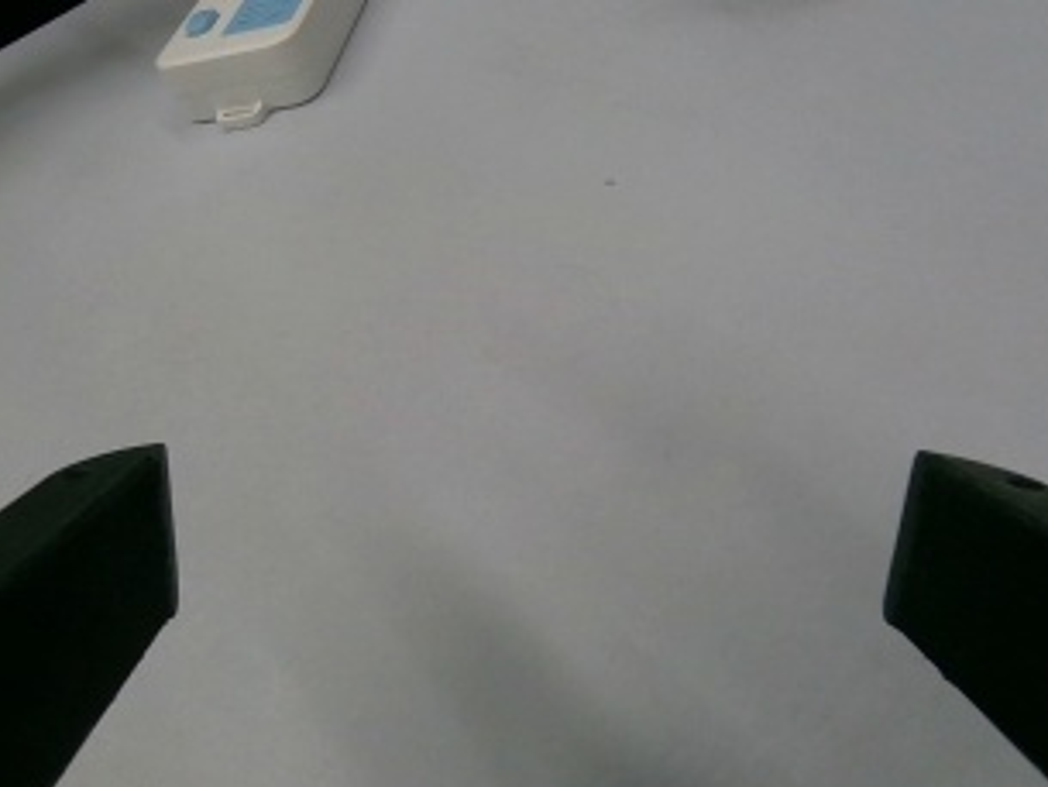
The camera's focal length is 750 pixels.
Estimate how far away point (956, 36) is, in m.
0.224
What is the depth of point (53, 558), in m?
0.069
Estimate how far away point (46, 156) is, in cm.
36.5
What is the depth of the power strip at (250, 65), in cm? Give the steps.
True size ≈ 7.6 cm
Opposite edges: (156, 65), (335, 65)
Size in the image = 335 - 156 = 179 px
Depth = focal length · true size / size in the image = 750 · 7.6 / 179 = 31.8 cm
